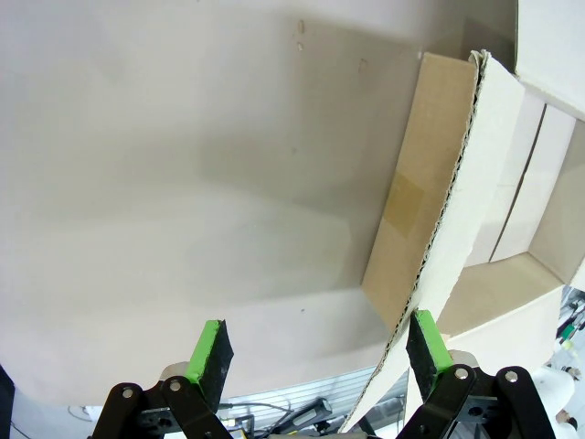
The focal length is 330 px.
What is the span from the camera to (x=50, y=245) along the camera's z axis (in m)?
0.210

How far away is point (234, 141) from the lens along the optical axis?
239 mm

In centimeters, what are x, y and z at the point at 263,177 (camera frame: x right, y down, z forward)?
(-1.7, -3.9, 26.3)

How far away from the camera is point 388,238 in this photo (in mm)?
287

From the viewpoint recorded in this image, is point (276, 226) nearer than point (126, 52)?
No

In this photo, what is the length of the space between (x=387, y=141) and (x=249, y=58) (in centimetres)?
13.8

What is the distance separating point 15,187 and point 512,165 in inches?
17.91

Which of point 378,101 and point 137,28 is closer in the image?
point 137,28

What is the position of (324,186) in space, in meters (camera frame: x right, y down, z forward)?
(0.033, -0.035, 0.282)

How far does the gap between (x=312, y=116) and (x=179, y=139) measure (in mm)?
102

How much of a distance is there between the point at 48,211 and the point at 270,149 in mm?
175

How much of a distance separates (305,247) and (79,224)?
0.200 m

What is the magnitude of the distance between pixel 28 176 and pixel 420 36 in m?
0.317

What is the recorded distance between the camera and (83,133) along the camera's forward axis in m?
0.188

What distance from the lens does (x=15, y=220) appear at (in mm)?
187

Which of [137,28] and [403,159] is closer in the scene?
[137,28]

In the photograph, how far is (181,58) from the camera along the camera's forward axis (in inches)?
7.67

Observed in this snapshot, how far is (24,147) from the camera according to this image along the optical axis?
0.169 meters

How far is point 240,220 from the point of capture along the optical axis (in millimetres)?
276

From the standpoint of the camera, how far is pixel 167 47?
0.612ft

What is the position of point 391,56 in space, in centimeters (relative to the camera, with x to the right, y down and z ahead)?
(8.6, -13.7, 23.4)
